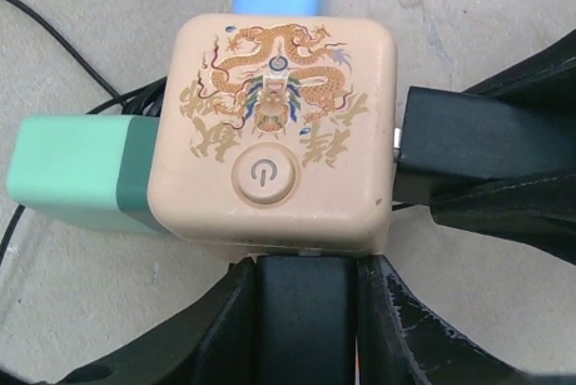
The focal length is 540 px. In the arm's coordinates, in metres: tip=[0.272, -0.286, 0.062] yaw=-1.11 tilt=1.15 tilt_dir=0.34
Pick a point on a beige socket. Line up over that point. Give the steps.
Beige socket: pixel (271, 182)
Where the gripper would land: (315, 263)
Gap right in the picture ≈ -0.017 m
Gap up in the picture ≈ 0.014 m
Picture right, in the arm's axes = (cos(yaw), sin(yaw)) = (cos(-1.11), sin(-1.11)) = (0.445, -0.896)
Picture up, in the arm's axes = (-sin(yaw), cos(yaw)) = (0.896, 0.445)
Move = gap right × picture right + gap up × picture up = -0.017 × (0.445, -0.896) + 0.014 × (0.896, 0.445) = (0.005, 0.021) m
Target = tip + move = (0.272, -0.286) + (0.005, 0.021) = (0.277, -0.265) m
Length of the move = √(0.005² + 0.021²) = 0.022 m
Lined up already (within 0.02 m)? 0.022 ≥ 0.02, so no
